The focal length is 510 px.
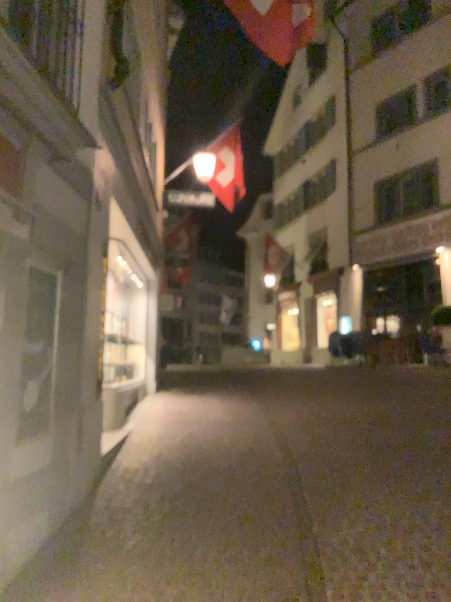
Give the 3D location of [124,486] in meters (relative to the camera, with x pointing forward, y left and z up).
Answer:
(4.28, 0.84, -1.62)

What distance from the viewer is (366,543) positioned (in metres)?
3.38

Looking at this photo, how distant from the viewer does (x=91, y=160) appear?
3926mm

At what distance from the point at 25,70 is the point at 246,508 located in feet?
10.9

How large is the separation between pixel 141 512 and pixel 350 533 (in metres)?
1.51

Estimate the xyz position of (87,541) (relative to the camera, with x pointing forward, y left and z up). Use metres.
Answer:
(3.32, 0.90, -1.61)

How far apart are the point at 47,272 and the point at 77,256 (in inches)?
23.0

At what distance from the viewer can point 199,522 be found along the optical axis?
12.0 ft

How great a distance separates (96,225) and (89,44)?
4.42 ft

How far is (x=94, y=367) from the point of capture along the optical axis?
4.23 meters

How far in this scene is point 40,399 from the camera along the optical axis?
10.5 ft

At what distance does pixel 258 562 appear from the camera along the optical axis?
10.4 feet

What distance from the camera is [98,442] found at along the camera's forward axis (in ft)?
14.5

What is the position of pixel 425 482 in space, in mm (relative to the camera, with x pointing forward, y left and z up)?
(4398, -1732, -1618)

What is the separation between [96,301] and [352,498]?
2659mm

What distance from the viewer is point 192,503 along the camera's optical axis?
156 inches

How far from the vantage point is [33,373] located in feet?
10.1

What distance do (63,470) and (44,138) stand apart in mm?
2226
